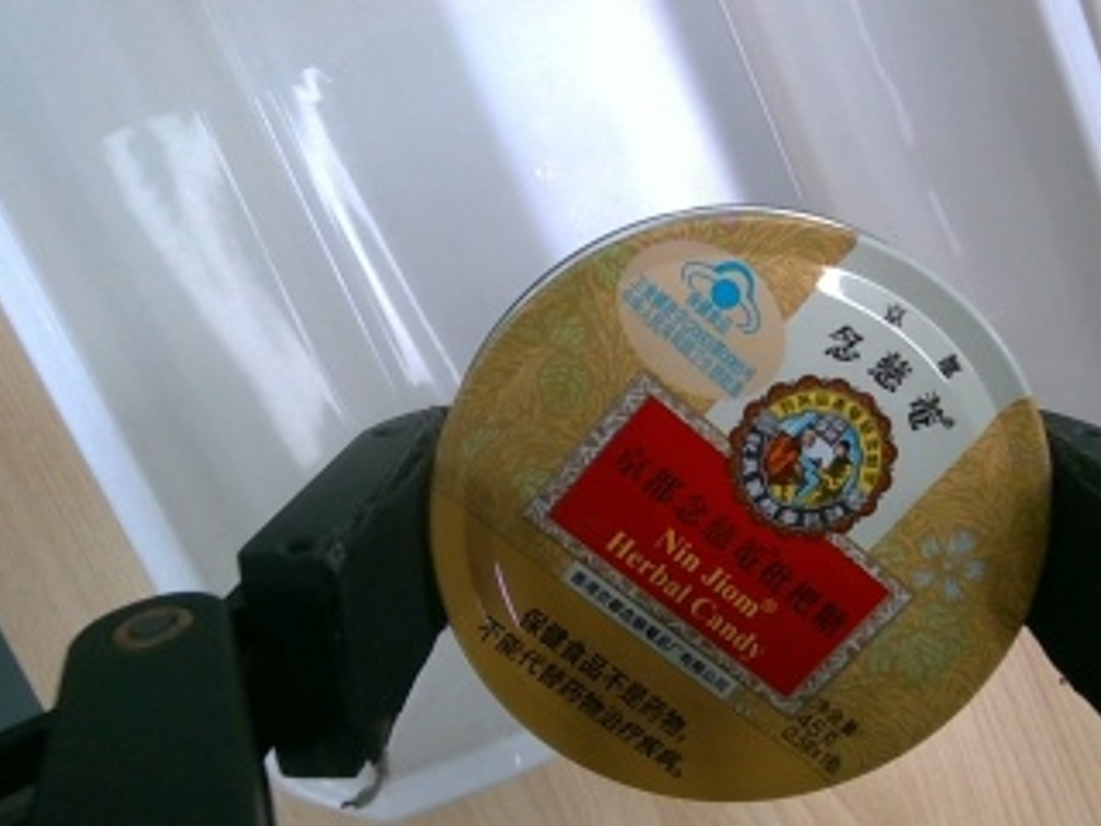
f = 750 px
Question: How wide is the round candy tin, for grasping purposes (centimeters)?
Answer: 7cm

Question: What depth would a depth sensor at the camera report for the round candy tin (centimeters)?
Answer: 8cm

